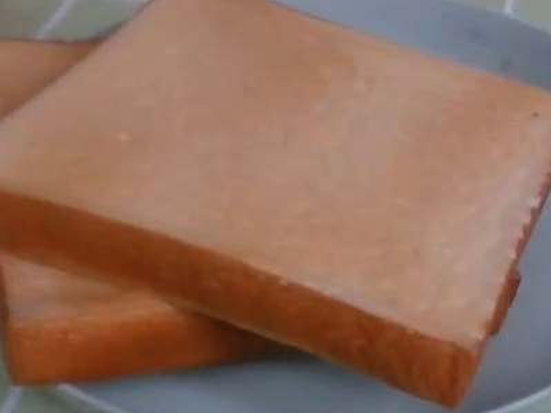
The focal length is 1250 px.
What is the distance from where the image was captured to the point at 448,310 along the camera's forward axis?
0.253m

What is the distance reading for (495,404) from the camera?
0.278 m

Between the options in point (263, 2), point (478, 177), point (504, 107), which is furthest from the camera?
point (263, 2)

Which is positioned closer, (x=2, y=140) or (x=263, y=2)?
(x=2, y=140)

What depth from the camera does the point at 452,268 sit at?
264mm

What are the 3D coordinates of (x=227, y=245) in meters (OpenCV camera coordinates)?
(-0.010, 0.008, 0.262)

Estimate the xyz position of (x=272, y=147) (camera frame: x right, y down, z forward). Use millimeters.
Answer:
(-1, -14, 294)

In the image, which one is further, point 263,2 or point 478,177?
point 263,2

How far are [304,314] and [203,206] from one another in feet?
0.115

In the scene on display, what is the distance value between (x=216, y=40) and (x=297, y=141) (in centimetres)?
4.6

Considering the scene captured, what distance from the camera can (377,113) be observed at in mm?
310

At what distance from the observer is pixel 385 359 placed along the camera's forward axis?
0.250 meters

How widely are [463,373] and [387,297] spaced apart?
0.023 metres

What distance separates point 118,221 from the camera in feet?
0.863

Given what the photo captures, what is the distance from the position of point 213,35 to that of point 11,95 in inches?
2.06

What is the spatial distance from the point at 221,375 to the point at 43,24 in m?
0.178

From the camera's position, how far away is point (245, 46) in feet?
1.076

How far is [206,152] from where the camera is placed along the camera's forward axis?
28.9 centimetres

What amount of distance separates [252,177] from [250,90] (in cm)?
3.6

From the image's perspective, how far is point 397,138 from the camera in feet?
0.992

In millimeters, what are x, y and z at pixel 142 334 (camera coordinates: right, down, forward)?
(-28, 27, 267)

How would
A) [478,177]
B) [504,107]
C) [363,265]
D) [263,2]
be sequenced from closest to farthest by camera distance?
[363,265], [478,177], [504,107], [263,2]

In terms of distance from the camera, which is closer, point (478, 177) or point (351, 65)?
point (478, 177)
